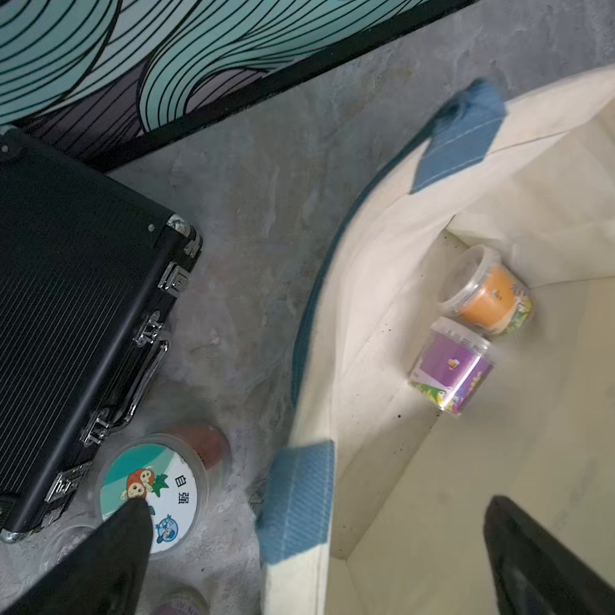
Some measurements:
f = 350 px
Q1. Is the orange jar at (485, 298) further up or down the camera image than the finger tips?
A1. up

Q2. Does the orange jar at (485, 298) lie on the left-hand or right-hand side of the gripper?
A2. right

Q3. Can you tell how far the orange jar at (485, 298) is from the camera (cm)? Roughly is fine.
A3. 30

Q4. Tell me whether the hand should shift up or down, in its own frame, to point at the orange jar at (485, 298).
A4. down

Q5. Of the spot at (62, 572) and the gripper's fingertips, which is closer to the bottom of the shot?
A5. the spot at (62, 572)

